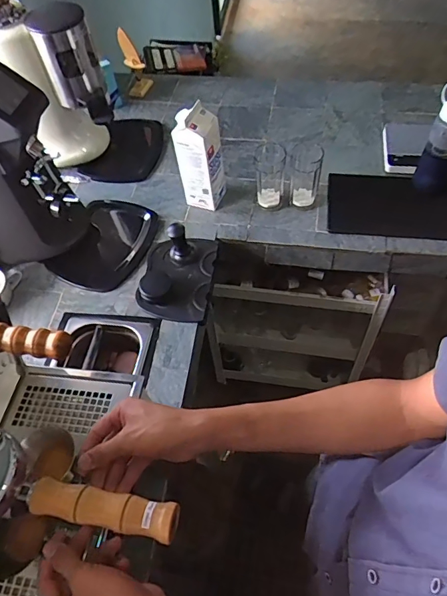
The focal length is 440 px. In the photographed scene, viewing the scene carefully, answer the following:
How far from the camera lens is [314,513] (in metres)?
0.635

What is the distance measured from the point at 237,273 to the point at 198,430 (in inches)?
25.73

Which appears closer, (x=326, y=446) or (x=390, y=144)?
(x=326, y=446)

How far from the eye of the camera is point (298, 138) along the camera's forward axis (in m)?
1.116

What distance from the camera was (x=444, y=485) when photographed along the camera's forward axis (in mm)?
377

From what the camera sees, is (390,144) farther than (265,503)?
No

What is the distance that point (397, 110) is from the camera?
1.159 meters

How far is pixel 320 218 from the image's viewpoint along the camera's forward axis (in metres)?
0.984

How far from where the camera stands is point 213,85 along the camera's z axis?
4.166 ft

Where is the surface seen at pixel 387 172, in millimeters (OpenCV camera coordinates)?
(385, -295, 1018)

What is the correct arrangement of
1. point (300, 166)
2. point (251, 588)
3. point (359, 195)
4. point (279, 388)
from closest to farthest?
point (300, 166), point (359, 195), point (251, 588), point (279, 388)

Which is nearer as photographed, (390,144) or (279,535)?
(390,144)

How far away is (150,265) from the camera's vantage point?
895mm

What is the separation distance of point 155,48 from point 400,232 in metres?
1.270

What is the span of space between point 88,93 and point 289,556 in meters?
1.389

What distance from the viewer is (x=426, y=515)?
0.392m

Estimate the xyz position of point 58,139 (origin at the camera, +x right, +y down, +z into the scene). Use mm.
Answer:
(-403, -388, 1076)

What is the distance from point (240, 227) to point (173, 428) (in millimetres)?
591

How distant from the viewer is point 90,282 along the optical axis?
105.7 centimetres

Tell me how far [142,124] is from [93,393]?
0.838 meters

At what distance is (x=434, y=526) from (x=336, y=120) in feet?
3.362

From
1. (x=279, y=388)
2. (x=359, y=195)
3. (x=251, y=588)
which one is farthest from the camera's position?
(x=279, y=388)

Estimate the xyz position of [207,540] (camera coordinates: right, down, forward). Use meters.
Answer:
(-0.049, 0.730, 1.318)
